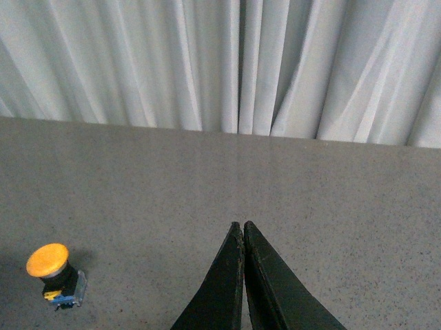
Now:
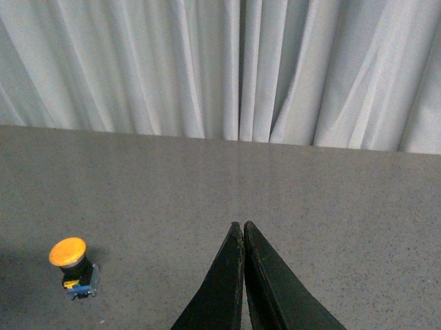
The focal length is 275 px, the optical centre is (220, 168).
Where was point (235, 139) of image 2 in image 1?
[234, 132]
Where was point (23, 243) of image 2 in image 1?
[5, 245]
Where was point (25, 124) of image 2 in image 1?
[13, 115]
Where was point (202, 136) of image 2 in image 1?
[200, 128]
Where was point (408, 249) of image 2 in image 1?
[422, 253]
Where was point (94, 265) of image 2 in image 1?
[79, 271]
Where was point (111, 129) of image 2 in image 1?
[104, 121]
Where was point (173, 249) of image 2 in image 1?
[167, 252]
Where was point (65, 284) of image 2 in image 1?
[46, 296]
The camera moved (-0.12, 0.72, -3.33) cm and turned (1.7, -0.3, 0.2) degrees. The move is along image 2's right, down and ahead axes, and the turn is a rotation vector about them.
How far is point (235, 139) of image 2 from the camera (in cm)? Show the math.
Match in image 1: (234, 132)
Lens distortion: small
Corrected for the turn = (234, 132) rotated by (-1.7, 0.3, -0.2) degrees = (235, 140)
Shift in y = 140 - 139 = 1 px, too small to triangulate
Estimated depth ≈ 68.3 cm
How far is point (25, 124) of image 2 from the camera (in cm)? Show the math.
Match in image 1: (13, 115)
Lens distortion: small
Corrected for the turn = (13, 115) rotated by (-1.7, 0.3, -0.2) degrees = (16, 124)
Shift in x = 16 - 25 = -9 px, too small to triangulate
Estimated depth ≈ 80.7 cm
